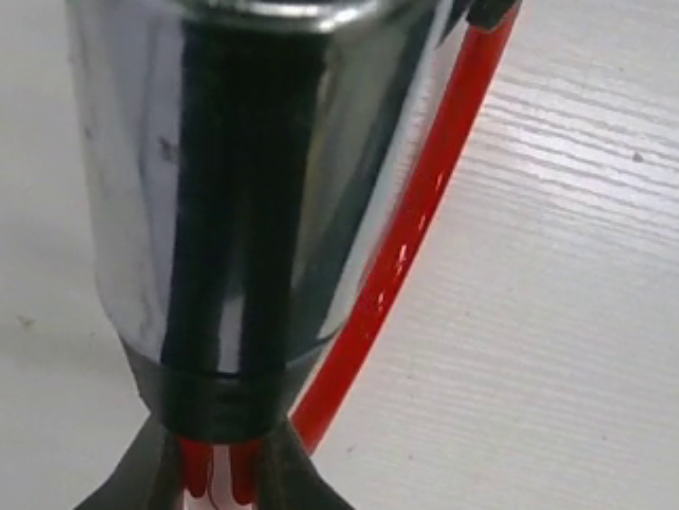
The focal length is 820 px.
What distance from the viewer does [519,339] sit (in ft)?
1.013

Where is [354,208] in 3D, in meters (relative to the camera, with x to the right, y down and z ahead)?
(0.001, -0.004, 0.075)

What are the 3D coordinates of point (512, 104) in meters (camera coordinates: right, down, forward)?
(0.059, -0.051, 0.296)

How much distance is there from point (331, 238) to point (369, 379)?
0.782 feet

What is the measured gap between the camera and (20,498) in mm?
316

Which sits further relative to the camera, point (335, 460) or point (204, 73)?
point (335, 460)

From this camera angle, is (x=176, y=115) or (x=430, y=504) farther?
(x=430, y=504)

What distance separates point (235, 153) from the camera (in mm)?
67

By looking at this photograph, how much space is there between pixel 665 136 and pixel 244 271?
0.255 m

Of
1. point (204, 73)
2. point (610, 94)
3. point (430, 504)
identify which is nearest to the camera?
point (204, 73)

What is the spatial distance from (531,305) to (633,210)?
0.155 feet

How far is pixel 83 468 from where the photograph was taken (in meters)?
0.314

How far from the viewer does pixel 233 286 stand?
0.260ft

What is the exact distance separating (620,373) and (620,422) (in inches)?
0.74

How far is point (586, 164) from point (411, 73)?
24.6cm

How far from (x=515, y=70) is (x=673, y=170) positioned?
0.065 m

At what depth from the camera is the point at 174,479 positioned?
0.107 metres

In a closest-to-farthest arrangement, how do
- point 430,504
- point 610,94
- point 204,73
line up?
1. point 204,73
2. point 610,94
3. point 430,504

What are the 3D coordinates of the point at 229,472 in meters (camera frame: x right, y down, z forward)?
(-0.016, 0.033, 0.120)

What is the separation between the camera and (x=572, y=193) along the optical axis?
11.86 inches

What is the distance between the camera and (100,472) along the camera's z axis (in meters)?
0.315

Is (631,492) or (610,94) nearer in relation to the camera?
(610,94)

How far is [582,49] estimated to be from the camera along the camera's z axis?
11.57 inches
